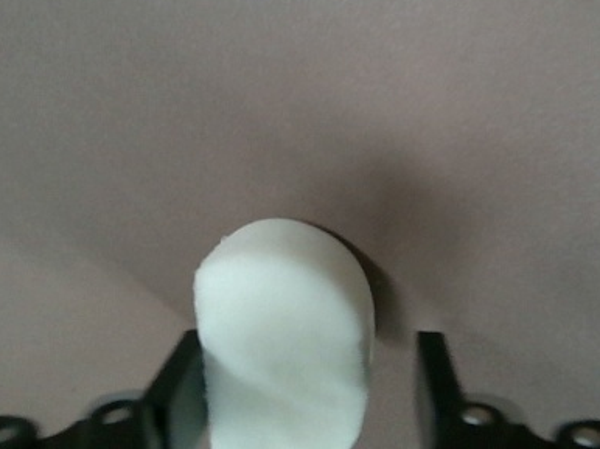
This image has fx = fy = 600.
Q: Could you tell me the side and height adjustment to line the gripper up with the bun?
A: 0.2 inches left; 0.7 inches up
